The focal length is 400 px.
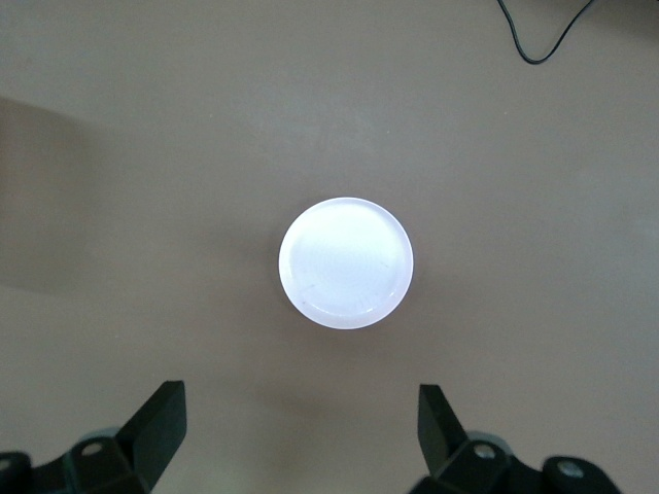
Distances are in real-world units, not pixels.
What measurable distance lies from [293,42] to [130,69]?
0.222 metres

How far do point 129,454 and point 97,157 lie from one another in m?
0.542

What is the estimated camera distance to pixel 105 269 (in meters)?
0.571

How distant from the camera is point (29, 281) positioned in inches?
22.63

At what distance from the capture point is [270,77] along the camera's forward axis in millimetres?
528

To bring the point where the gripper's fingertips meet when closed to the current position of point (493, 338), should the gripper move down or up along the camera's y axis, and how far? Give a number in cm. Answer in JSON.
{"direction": "down", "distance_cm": 7.1}

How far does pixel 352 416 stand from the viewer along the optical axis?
60.3 centimetres

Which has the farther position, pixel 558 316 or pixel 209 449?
pixel 209 449

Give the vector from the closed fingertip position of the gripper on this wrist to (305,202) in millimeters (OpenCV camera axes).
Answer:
(-26, -124, 390)

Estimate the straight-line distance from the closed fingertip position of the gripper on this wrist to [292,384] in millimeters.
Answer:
458

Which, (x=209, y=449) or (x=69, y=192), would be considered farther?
(x=209, y=449)

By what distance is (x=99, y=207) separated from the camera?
0.557m

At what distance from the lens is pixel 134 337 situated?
0.586m

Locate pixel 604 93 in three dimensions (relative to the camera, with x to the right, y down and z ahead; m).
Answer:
(0.364, -0.208, 0.527)

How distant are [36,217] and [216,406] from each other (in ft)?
1.235

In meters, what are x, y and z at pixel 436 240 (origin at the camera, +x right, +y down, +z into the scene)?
(0.146, -0.012, 0.560)

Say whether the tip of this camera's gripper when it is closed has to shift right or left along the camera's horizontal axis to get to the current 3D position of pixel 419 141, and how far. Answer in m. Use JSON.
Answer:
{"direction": "right", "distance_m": 0.129}

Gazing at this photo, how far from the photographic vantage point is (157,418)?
4.91 inches

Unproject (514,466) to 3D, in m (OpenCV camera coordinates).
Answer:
(0.047, 0.056, 0.102)

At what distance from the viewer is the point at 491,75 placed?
1.722 feet

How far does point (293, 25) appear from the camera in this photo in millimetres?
517

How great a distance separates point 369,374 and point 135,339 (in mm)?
351

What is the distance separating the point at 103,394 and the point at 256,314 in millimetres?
271

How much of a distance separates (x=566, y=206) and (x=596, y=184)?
0.161 feet

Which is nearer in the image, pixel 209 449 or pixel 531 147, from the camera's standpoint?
pixel 531 147
